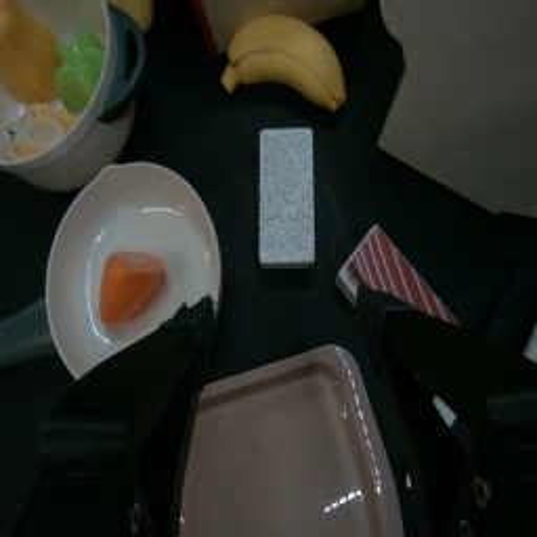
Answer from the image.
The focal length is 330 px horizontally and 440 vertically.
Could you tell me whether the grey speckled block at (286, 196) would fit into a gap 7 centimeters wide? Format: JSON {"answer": true}
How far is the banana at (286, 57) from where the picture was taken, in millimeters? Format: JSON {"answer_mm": 200}
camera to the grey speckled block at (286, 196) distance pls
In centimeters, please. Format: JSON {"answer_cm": 19.7}
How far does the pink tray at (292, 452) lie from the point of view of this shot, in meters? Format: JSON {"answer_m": 0.186}
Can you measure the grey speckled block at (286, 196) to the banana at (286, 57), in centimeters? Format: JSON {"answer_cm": 6.4}
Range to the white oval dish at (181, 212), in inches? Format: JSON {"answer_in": 8.1}
